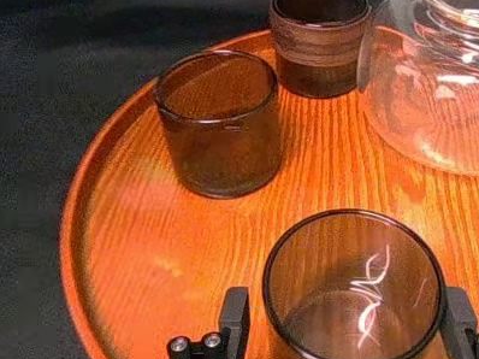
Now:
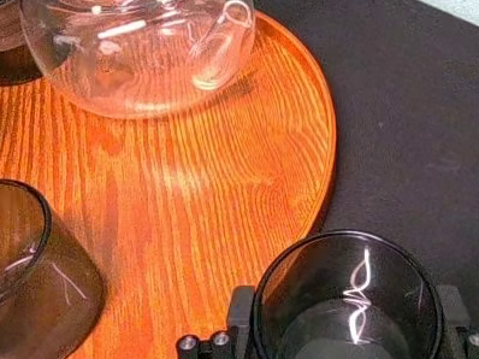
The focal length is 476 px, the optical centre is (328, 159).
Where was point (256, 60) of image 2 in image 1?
out of view
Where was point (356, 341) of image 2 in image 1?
out of view
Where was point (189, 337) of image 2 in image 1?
on the gripper
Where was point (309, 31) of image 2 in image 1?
out of view
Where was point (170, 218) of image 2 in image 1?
out of view
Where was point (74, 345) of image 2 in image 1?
out of view
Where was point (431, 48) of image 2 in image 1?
out of view
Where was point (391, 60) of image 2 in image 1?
out of view
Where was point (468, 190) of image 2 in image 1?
out of view
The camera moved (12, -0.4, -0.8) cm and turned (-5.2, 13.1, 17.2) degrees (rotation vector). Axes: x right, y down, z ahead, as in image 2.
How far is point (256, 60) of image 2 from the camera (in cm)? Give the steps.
Match in image 1: out of view, so can't triangulate
Depth by eye ≈ 34.6 cm
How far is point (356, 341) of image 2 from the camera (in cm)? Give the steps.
Match in image 1: out of view, so can't triangulate
Depth by eye ≈ 18.9 cm
